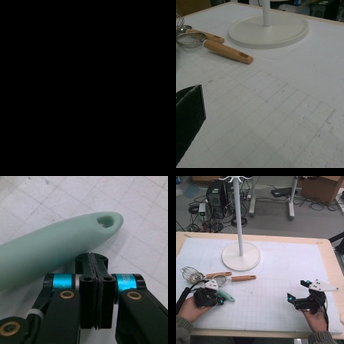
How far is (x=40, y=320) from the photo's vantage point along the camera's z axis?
0.062 meters

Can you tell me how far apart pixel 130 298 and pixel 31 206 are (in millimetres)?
96

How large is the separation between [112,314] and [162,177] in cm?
13.9

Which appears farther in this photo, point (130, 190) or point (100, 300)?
point (130, 190)

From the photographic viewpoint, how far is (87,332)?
0.342 feet

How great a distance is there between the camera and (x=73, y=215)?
127 mm

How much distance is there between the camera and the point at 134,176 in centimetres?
15.0

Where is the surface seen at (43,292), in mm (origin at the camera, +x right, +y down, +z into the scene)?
(-19, 15, 78)

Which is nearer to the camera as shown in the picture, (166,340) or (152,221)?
(166,340)

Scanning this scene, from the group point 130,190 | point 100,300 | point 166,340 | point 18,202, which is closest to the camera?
point 166,340

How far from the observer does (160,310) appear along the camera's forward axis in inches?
2.67

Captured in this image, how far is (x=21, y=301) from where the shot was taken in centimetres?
10.2

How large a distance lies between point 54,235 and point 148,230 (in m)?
0.076

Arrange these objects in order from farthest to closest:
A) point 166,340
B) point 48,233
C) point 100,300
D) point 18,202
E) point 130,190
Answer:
point 130,190
point 18,202
point 48,233
point 100,300
point 166,340

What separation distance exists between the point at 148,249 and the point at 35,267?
0.085 m

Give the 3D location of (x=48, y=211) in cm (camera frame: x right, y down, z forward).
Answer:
(-2.6, -3.6, 12.4)

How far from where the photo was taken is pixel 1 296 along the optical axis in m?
0.101

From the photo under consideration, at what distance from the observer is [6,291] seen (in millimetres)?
102

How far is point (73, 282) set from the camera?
80 millimetres

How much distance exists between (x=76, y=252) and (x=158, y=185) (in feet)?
0.354

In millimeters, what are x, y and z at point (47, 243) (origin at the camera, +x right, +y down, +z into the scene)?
(-21, -9, 97)

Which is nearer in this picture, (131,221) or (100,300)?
(100,300)

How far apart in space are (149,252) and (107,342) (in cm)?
7.0
